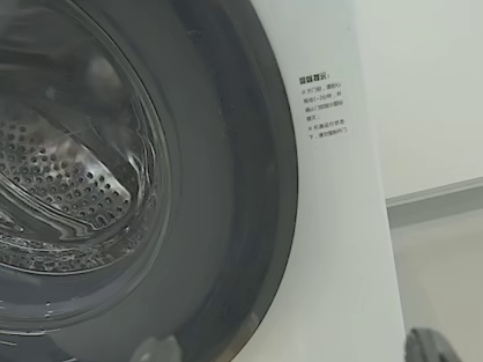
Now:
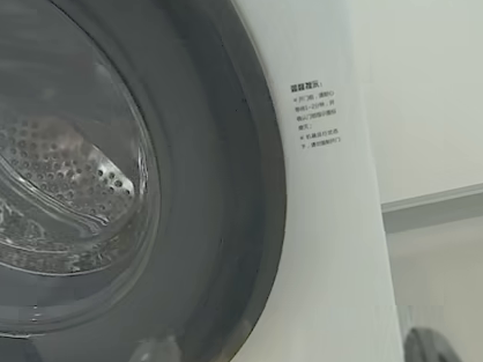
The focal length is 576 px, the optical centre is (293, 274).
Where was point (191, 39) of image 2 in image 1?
[205, 33]
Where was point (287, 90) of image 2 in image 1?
[296, 82]
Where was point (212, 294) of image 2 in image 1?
[222, 284]
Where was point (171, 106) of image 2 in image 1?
[183, 100]
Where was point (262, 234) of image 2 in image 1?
[273, 223]
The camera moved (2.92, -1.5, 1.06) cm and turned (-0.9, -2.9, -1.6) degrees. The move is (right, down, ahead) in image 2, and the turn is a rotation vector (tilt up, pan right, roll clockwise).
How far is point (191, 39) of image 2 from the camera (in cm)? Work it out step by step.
Match in image 1: (205, 33)
Lens distortion: small
With the camera's turn undone = (205, 33) rotated by (0.9, 2.9, 1.6) degrees = (241, 22)
Shift in x = 241 - 191 = 50 px
Pixels from centre = 241 - 293 = -52 px
Depth = (focal length * move right - pixels from centre * move ahead) / shift = (576 * 2.92 - (-52) * 1.06) / 50 = (1681.92 - (-55.12)) / 50 = 1737.04 / 50 = 34.7 cm
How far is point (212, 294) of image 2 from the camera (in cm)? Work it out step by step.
Match in image 1: (222, 284)
Lens distortion: small
With the camera's turn undone = (222, 284) rotated by (0.9, 2.9, 1.6) degrees = (251, 273)
Shift in x = 251 - 212 = 39 px
Pixels from centre = 251 - 293 = -42 px
Depth = (focal length * move right - pixels from centre * move ahead) / shift = (576 * 2.92 - (-42) * 1.06) / 39 = (1681.92 - (-44.52)) / 39 = 1726.44 / 39 = 44.3 cm
